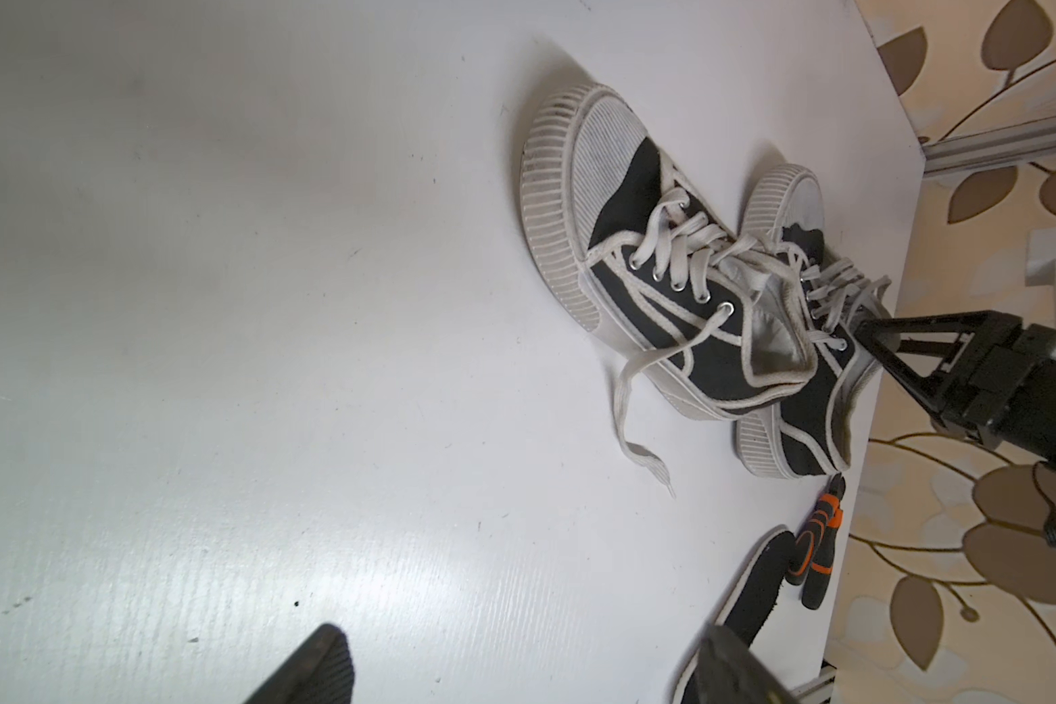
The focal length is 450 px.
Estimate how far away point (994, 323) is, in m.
0.325
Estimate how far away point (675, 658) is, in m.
0.395
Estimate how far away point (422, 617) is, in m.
0.240
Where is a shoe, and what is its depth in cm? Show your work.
Position in the image: (672, 290)
Edge pixels: (533, 122), (747, 412)
Apparent span = sqrt((747 - 533)**2 + (412 - 122)**2) = 360 px
Physical span ~ 20.9 cm
Distance = focal length * physical span / apparent span = 450 * 20.9 / 360 = 26.1 cm
